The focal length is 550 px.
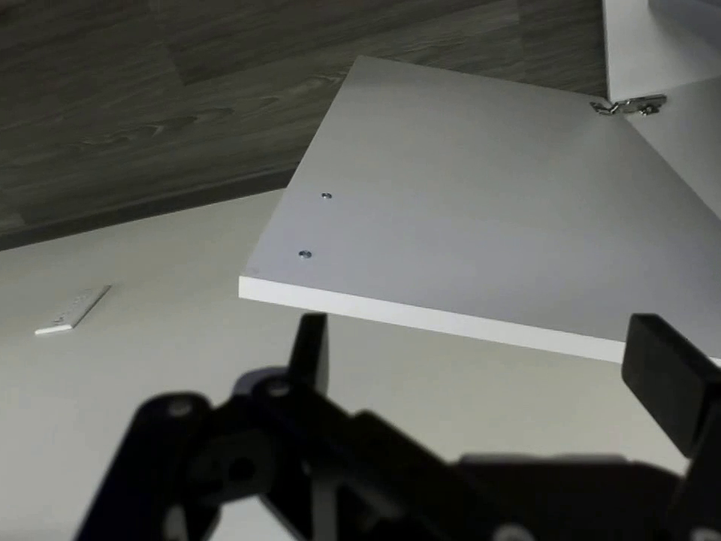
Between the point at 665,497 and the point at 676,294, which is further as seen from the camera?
the point at 676,294

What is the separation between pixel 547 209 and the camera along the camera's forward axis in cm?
56.9

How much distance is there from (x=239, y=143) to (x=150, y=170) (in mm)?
224

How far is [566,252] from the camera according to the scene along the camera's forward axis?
0.495 m

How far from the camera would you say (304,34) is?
107.7 cm

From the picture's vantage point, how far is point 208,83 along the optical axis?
1.143 m

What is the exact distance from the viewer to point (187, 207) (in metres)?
1.235

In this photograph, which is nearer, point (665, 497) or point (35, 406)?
point (665, 497)

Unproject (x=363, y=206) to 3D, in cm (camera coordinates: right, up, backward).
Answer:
(0.3, 5.9, -50.1)

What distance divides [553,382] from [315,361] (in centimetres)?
45.7

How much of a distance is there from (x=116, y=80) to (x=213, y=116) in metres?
0.208

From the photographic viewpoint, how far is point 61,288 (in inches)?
40.00

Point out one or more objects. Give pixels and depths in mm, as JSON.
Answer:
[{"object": "white base-cabinet door", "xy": [488, 204], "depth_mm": 555}]

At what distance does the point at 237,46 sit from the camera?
43.24 inches

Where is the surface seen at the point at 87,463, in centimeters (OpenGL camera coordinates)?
(-28.6, -20.2, -58.3)

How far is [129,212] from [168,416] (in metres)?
1.296

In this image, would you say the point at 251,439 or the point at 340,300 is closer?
the point at 251,439

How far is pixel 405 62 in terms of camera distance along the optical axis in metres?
1.028
